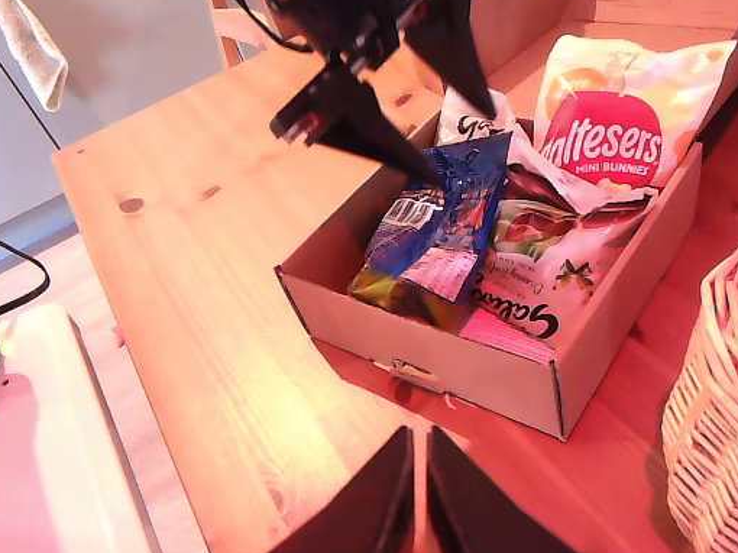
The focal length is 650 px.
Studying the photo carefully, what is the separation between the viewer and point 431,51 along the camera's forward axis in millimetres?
431

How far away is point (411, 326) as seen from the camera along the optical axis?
362 millimetres

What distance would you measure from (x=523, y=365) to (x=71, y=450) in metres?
0.303

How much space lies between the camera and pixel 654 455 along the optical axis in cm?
33.4

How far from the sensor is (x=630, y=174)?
1.340ft

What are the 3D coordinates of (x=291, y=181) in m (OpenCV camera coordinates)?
(-0.073, -0.089, 0.630)

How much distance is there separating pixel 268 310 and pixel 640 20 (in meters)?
0.419

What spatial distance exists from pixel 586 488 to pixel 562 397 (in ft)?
0.170

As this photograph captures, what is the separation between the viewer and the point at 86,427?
45.1 cm

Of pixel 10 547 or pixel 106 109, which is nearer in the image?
pixel 10 547

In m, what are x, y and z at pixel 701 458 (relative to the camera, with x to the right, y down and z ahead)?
(0.122, 0.067, 0.232)

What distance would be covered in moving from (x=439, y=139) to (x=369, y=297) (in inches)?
6.35

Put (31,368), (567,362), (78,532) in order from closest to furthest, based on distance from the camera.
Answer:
1. (567,362)
2. (78,532)
3. (31,368)

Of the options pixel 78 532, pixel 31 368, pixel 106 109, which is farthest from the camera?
pixel 106 109

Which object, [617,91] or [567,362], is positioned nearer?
[567,362]

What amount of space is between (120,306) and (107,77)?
176.4 cm

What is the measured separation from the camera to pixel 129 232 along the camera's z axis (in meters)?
0.639

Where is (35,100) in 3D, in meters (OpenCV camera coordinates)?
(-0.974, -0.512, 2.019)

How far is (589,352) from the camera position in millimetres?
340

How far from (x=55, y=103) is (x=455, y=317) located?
6.536ft

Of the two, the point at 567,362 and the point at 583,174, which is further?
the point at 583,174

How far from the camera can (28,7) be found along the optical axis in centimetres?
187.8

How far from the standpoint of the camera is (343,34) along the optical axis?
0.376m
